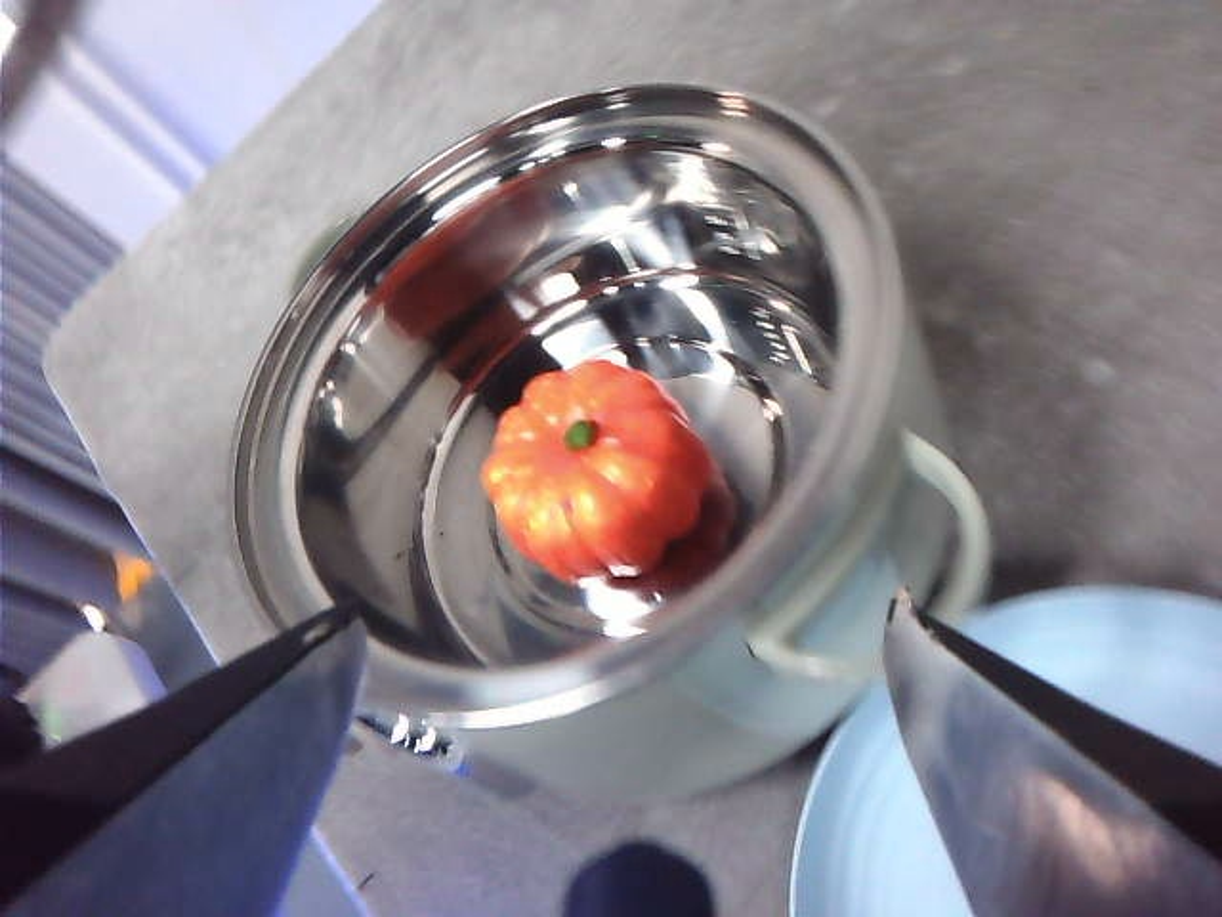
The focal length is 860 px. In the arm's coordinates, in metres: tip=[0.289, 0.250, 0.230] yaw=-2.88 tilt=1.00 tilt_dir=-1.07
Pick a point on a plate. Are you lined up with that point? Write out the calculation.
Plate: pixel (881, 826)
Spot straight below the gripper: (821, 846)
Gap right in the picture ≈ 0.019 m
Gap up in the picture ≈ 0.008 m
Picture right, in the arm's axes = (cos(yaw), sin(yaw)) = (cos(-2.88), sin(-2.88)) = (-0.966, -0.259)
Picture up, in the arm's axes = (-sin(yaw), cos(yaw)) = (0.259, -0.966)
Move = gap right × picture right + gap up × picture up = 0.019 × (-0.966, -0.259) + 0.008 × (0.259, -0.966) = (-0.016, -0.013) m
Goal = tip + move = (0.289, 0.250) + (-0.016, -0.013) = (0.273, 0.237) m
Length of the move = √((-0.016)² + (-0.013)²) = 0.021 m
Lined up (within 0.02 m)? 0.021 ≥ 0.02, so no
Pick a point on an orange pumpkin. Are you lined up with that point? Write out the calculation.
Orange pumpkin: pixel (592, 469)
Spot straight below the gripper: (821, 846)
Gap right in the picture ≈ -0.051 m
Gap up in the picture ≈ 0.105 m
Picture right, in the arm's axes = (cos(yaw), sin(yaw)) = (cos(-2.88), sin(-2.88)) = (-0.966, -0.259)
Picture up, in the arm's axes = (-sin(yaw), cos(yaw)) = (0.259, -0.966)
Move = gap right × picture right + gap up × picture up = -0.051 × (-0.966, -0.259) + 0.105 × (0.259, -0.966) = (0.076, -0.088) m
Goal = tip + move = (0.289, 0.250) + (0.076, -0.088) = (0.365, 0.162) m
Length of the move = √(0.076² + (-0.088)²) = 0.116 m
Lined up (within 0.02 m)? 0.116 ≥ 0.02, so no
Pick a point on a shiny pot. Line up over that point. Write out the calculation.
Shiny pot: pixel (440, 293)
Spot straight below the gripper: (821, 846)
Gap right in the picture ≈ -0.122 m
Gap up in the picture ≈ 0.207 m
Picture right, in the arm's axes = (cos(yaw), sin(yaw)) = (cos(-2.88), sin(-2.88)) = (-0.966, -0.259)
Picture up, in the arm's axes = (-sin(yaw), cos(yaw)) = (0.259, -0.966)
Move = gap right × picture right + gap up × picture up = -0.122 × (-0.966, -0.259) + 0.207 × (0.259, -0.966) = (0.171, -0.168) m
Goal = tip + move = (0.289, 0.250) + (0.171, -0.168) = (0.460, 0.082) m
Length of the move = √(0.171² + (-0.168)²) = 0.240 m
Lined up before moving (within 0.02 m)? 0.240 ≥ 0.02, so no
